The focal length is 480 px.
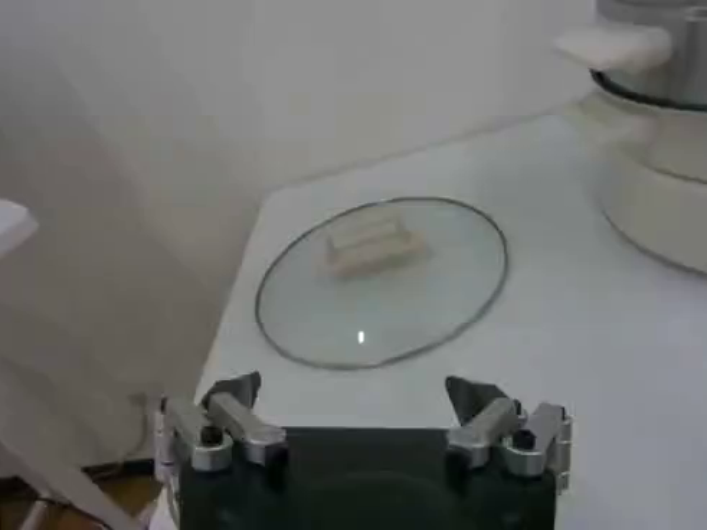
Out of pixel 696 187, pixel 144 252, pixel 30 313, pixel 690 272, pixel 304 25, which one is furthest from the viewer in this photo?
pixel 30 313

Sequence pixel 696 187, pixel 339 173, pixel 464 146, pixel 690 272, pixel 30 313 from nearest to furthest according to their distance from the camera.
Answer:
pixel 696 187
pixel 690 272
pixel 464 146
pixel 339 173
pixel 30 313

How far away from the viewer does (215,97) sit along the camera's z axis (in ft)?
2.364

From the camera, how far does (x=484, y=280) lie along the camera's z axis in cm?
47.3

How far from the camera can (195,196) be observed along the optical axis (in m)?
0.829

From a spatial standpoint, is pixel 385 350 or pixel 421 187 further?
pixel 421 187

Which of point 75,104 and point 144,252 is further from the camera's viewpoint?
point 144,252

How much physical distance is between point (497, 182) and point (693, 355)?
0.315 m

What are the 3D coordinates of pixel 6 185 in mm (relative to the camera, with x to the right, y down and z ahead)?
(-637, -147, 836)

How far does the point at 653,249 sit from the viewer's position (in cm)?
42.1

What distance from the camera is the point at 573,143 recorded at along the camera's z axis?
622 mm

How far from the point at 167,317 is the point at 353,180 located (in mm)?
549

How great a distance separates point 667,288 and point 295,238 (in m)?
0.428

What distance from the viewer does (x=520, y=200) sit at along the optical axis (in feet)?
1.847

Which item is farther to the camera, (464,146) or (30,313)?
(30,313)

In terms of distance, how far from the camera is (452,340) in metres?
0.431

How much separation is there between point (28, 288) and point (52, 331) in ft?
0.429

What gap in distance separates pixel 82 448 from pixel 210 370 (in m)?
1.187

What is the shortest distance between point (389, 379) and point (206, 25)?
0.555 metres

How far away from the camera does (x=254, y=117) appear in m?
0.736

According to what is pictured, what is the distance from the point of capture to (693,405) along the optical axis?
323mm

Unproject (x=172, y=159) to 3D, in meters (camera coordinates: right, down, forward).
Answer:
(-0.307, -0.179, 0.787)

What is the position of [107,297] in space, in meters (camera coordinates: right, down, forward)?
(-0.529, 0.069, 0.991)
